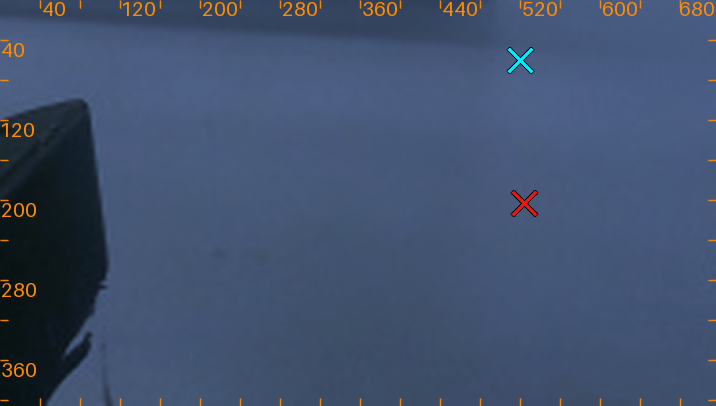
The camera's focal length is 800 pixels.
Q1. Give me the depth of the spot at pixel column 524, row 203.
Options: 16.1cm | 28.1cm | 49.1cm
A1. 16.1cm

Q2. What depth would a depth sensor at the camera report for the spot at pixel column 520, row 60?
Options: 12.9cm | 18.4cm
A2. 18.4cm

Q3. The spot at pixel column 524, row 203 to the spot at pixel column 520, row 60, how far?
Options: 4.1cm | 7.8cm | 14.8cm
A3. 4.1cm

